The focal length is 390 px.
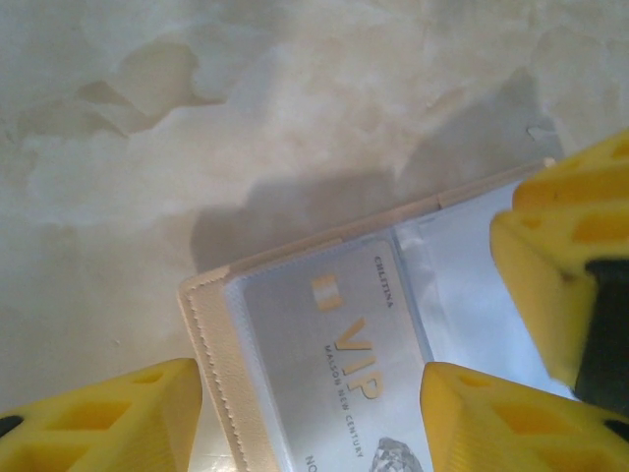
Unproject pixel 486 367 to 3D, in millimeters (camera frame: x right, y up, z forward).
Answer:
(67, -48, 144)

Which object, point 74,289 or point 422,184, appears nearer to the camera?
point 74,289

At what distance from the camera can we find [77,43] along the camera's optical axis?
0.407ft

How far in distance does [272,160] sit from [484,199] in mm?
87

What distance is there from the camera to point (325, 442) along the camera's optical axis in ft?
0.409

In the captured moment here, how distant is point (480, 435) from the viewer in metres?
0.064

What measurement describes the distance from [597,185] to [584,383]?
47mm

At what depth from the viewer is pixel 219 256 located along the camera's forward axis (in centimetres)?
13.0

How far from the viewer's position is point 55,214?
0.118 m

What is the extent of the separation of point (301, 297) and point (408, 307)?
40 mm

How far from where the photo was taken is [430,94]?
0.157m

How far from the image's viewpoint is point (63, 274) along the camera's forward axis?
118 millimetres

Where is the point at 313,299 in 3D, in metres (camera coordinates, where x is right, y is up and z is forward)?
(0.002, -0.020, 0.128)

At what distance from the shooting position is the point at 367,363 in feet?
0.430

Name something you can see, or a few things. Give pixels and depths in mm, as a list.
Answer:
- silver credit card (339, 339): 129 mm

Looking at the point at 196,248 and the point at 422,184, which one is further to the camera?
the point at 422,184

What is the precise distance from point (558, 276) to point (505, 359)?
0.297ft

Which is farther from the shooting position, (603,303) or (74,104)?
(74,104)
